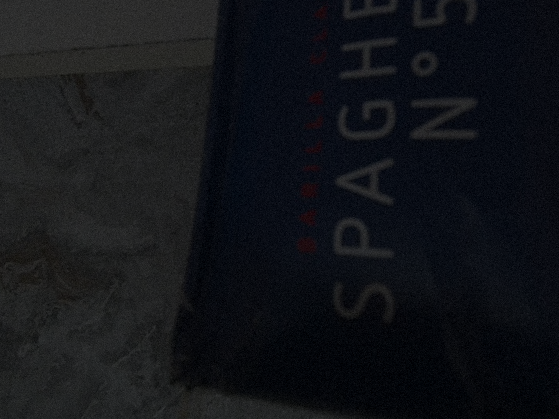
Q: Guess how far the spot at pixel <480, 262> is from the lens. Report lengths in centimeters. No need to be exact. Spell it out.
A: Seven centimetres.
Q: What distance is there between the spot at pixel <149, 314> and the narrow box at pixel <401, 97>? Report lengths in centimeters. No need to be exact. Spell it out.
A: Fifteen centimetres.
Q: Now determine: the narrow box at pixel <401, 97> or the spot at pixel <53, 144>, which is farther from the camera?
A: The spot at pixel <53, 144>.
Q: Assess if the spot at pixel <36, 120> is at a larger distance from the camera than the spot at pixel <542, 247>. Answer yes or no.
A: Yes.
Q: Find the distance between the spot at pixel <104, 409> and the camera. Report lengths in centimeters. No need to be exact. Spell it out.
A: Twenty centimetres.
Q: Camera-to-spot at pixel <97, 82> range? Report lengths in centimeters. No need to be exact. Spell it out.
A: Twenty-two centimetres.
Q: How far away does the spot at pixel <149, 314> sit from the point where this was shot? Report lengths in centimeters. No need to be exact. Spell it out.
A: Twenty centimetres.
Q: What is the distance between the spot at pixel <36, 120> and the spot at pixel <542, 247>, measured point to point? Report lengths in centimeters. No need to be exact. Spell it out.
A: Twenty-two centimetres.
